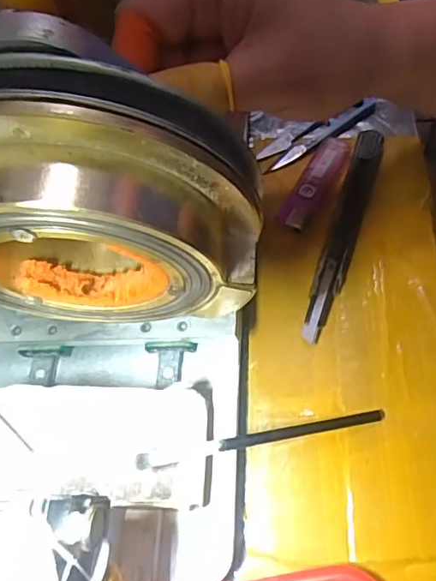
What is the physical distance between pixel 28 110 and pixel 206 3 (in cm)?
11.2

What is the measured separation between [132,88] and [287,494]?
216 millimetres

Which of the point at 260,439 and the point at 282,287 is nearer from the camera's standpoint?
the point at 260,439

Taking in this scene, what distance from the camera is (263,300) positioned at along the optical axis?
0.318m

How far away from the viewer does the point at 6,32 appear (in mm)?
142

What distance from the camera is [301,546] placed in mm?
264

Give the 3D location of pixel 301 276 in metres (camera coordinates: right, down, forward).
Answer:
(0.056, -0.010, 0.322)

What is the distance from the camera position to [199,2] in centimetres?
20.8

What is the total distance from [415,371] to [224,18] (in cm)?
21.3

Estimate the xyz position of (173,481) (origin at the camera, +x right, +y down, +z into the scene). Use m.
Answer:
(-0.020, 0.095, 0.275)

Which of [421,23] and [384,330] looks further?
[384,330]

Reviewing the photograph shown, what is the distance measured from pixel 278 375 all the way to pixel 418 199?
0.507ft

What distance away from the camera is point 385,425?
0.279 metres

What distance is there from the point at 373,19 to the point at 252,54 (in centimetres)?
7.2

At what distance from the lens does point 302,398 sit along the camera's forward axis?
29.5cm

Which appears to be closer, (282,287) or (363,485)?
(363,485)

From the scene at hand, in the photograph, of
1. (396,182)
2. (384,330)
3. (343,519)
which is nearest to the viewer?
(343,519)

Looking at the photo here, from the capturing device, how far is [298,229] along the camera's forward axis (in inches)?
12.92

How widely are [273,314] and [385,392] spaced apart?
0.262 feet

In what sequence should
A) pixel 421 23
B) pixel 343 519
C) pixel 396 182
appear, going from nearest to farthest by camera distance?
pixel 421 23 → pixel 343 519 → pixel 396 182

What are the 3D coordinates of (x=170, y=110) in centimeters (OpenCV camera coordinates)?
(-1.3, -5.4, 15.1)

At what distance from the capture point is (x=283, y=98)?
0.217 m

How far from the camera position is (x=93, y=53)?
0.148 metres
